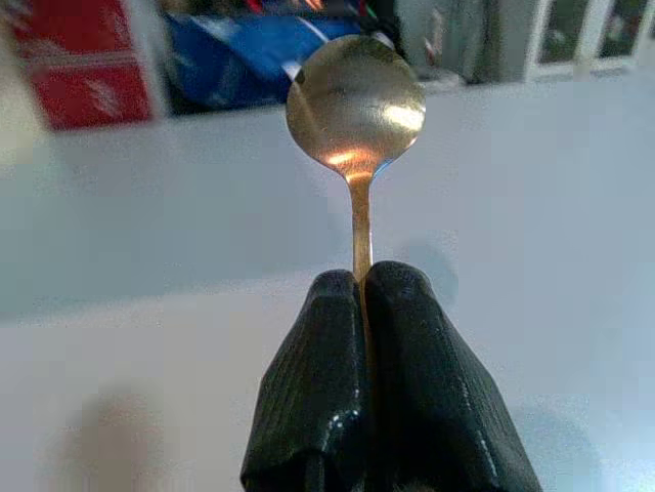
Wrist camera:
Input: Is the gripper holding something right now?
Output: Yes, it is holding a metallic spoon by the handle.
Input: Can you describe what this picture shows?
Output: Two black gripper fingers hold a gold-toned metal spoon over a plain whitish surface, with red and blue items blurred in the background.
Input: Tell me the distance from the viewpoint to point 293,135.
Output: 138 millimetres.
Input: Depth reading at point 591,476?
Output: 153 millimetres.
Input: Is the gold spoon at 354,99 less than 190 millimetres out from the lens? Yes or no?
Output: yes
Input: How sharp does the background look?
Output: Blurry and out of focus.
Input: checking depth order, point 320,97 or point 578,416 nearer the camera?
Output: It looks like point 320,97 is nearer.
